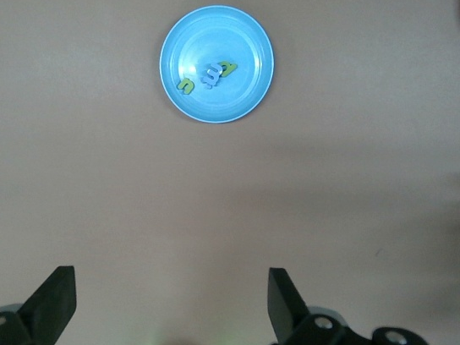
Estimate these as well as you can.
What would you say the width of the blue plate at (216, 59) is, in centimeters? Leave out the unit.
19.9

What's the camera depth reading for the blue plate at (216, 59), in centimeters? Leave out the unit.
59.0

